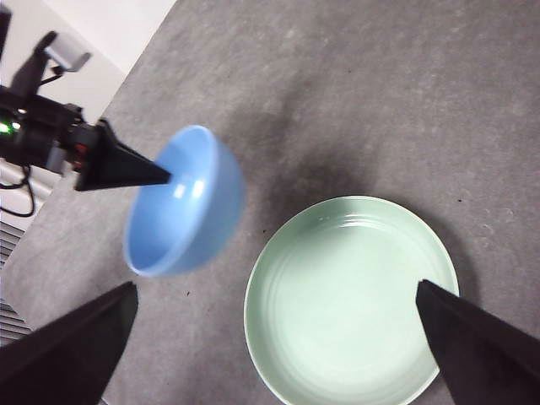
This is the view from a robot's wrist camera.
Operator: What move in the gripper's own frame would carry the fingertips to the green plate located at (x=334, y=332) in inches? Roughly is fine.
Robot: right: 2 in; down: 6 in; forward: 7 in
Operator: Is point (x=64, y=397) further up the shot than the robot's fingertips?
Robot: no
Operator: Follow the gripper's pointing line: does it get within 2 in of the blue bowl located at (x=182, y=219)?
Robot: no
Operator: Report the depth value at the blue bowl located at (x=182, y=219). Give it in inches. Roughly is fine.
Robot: approx. 16 in
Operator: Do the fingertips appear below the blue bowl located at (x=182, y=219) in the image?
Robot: yes
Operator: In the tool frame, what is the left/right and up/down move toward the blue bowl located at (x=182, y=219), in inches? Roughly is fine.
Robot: left: 4 in; down: 4 in
